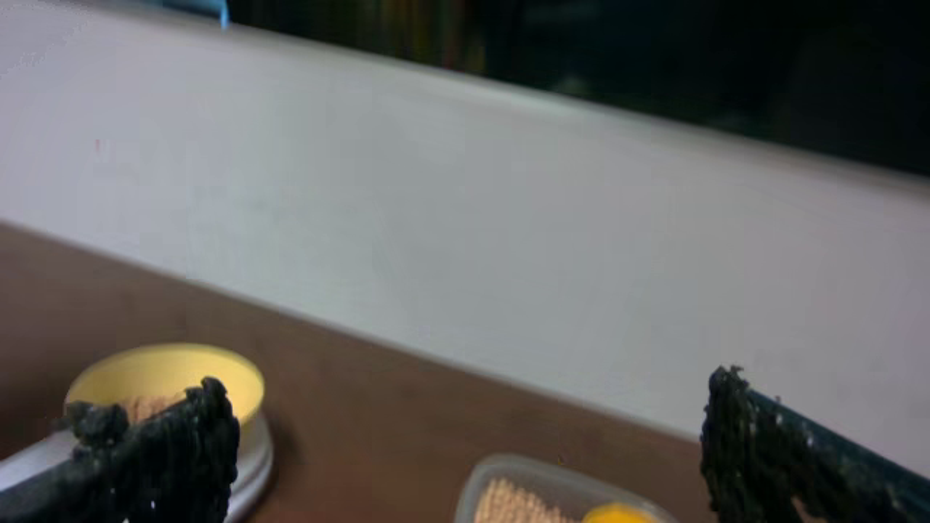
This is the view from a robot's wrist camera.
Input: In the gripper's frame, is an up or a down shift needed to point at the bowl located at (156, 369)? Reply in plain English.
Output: The gripper should go down.
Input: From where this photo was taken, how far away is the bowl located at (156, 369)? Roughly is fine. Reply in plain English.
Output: It's about 36 centimetres away.
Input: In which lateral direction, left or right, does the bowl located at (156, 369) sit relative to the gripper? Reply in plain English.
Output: left
